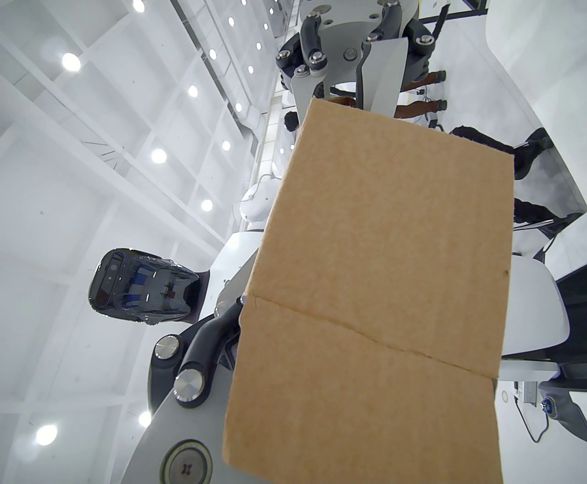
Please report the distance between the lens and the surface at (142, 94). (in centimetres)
I'd estimate 431.8 centimetres.

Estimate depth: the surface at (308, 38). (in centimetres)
I'd estimate 11.7 centimetres.

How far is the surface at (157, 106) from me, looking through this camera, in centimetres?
It's 460.5 centimetres away.

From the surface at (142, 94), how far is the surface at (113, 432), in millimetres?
About 6619 millimetres.

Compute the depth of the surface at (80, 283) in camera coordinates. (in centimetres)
365.4 centimetres or so.

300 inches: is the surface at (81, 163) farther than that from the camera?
No.

